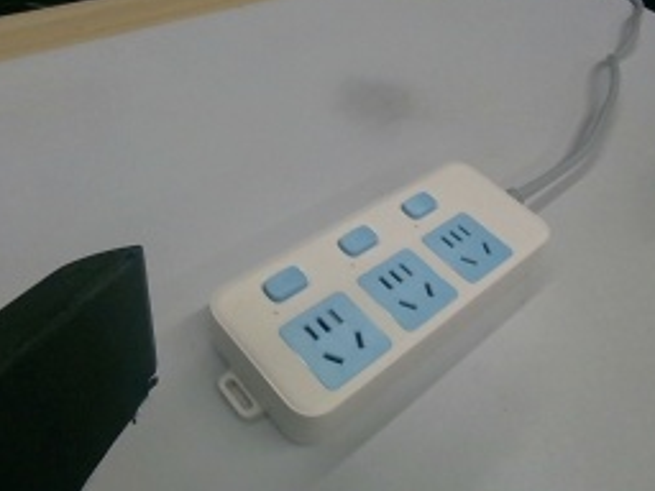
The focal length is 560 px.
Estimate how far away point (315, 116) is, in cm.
36.7
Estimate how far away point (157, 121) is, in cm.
33.8
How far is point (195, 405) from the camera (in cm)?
22.5
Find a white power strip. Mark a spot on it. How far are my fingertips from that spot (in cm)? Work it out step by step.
Where the fingertips would meet: at (418, 264), depth ≈ 11.4 cm
White power strip: at (356, 315), depth ≈ 23.2 cm
Ahead = object depth - fingertip depth = 23.2 - 11.4 = 11.8 cm
Right of the fingertips ≈ -1.6 cm
Down from the fingertips ≈ 2.9 cm
Straight-line distance = √(ahead² + right² + down²) = √(11.8² + (-1.6)² + 2.9²) = 12.3 cm
